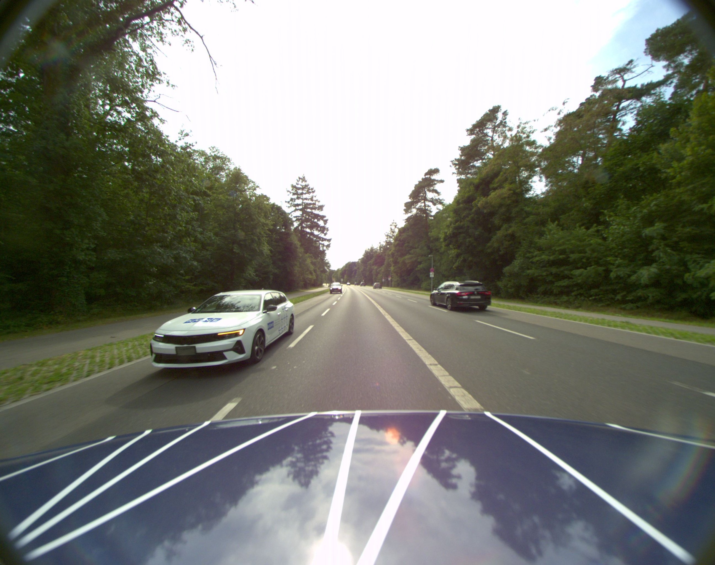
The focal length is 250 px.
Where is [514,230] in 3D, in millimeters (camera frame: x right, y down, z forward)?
(12606, -4466, 20393)

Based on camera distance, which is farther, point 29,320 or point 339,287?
point 339,287

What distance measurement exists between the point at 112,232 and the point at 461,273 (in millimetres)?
36408

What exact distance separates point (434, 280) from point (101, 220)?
1611 inches

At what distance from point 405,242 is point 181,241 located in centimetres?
5015

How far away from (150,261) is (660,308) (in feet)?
82.6

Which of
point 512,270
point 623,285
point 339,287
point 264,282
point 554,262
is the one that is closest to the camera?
point 623,285

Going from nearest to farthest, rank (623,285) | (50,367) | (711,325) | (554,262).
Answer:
(50,367), (711,325), (623,285), (554,262)

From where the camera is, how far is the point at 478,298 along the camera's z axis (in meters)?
10.2

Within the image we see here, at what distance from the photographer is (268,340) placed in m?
5.60

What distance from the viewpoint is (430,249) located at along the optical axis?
161 ft

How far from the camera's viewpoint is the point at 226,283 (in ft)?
73.6

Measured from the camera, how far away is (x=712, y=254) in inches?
398

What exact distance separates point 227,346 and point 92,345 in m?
6.02

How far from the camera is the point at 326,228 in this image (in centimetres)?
6184

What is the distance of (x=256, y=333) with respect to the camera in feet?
16.3

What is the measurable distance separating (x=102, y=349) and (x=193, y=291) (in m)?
21.3

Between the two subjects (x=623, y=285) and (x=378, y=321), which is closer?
(x=378, y=321)

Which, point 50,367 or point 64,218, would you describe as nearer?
point 50,367

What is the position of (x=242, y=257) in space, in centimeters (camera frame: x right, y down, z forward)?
(-984, -234, 2117)

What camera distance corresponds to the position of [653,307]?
12.0 m

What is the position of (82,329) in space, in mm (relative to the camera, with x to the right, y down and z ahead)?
(-10431, 1677, 9490)

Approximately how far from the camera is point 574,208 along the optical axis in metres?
19.4
